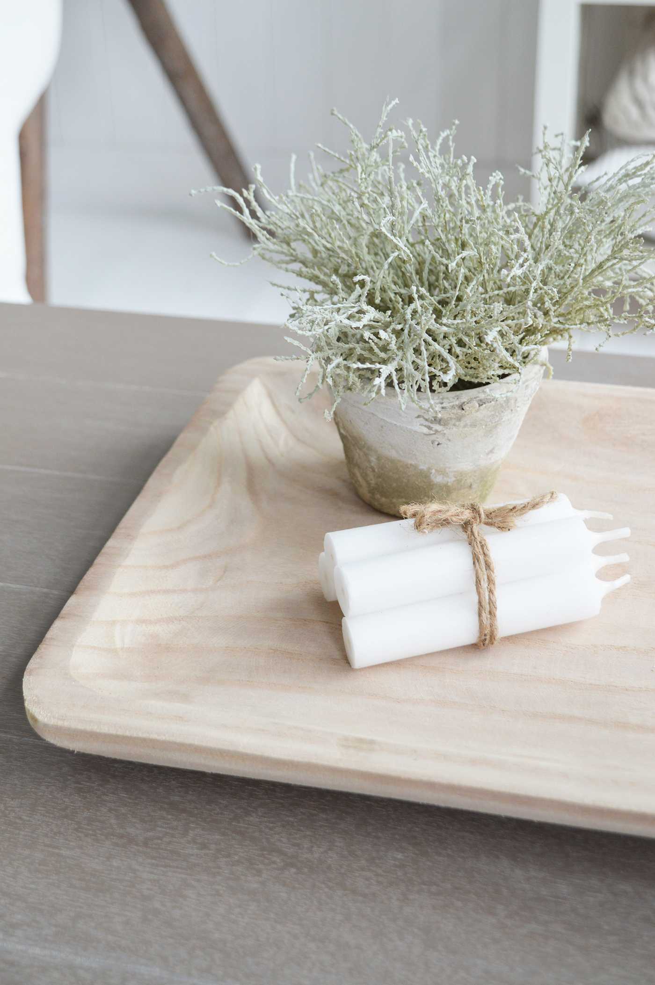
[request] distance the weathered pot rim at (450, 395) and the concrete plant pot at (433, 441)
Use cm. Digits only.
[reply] 2.7
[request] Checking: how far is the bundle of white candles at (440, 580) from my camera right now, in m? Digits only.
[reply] 0.548
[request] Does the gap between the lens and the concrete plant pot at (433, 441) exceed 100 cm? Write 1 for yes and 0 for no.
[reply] 0
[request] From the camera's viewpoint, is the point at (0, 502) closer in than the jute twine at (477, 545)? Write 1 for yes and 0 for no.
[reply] 0
